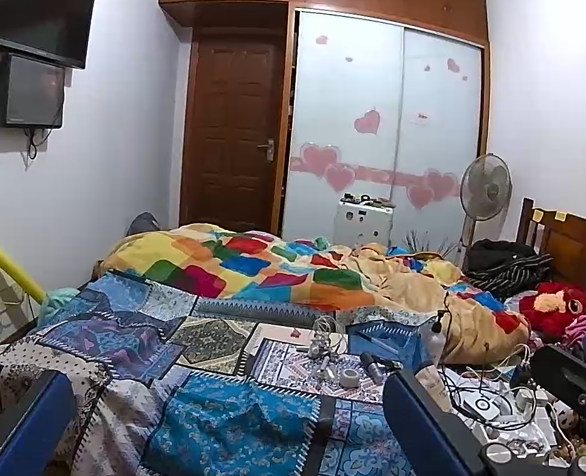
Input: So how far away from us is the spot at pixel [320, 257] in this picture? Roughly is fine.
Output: 1.5 m
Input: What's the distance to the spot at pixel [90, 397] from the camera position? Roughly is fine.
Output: 0.5 m
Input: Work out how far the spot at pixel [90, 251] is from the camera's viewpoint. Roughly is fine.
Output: 1.9 m
